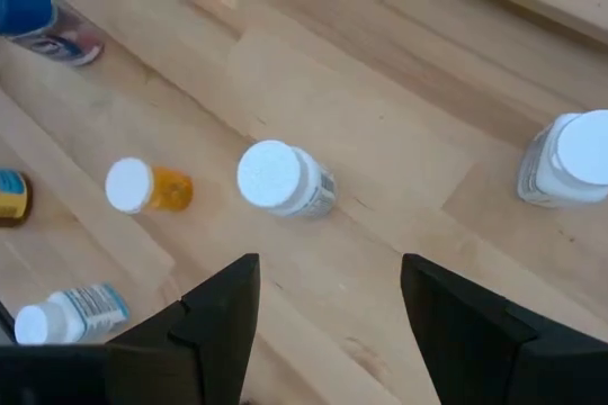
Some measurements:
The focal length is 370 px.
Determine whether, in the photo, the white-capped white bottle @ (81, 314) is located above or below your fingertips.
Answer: below
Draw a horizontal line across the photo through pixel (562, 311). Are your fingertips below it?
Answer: no
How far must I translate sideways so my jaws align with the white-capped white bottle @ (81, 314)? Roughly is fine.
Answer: 207 mm left
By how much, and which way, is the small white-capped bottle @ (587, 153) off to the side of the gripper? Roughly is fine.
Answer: 137 mm right
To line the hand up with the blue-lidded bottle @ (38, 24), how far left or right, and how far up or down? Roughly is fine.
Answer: 261 mm left / 96 mm up
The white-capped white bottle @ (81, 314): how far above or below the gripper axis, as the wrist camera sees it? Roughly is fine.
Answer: 152 mm down
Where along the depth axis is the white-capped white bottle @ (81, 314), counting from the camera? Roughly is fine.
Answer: 327 mm
